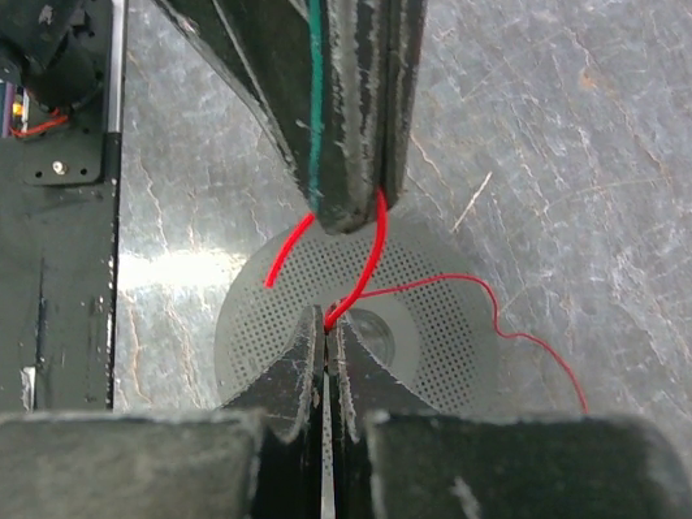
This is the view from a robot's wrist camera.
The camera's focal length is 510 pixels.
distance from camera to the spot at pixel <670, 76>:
0.485 metres
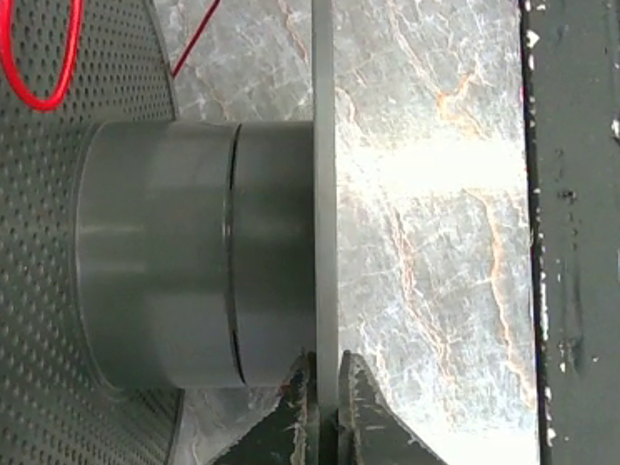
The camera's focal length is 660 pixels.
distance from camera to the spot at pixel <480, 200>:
0.310 metres
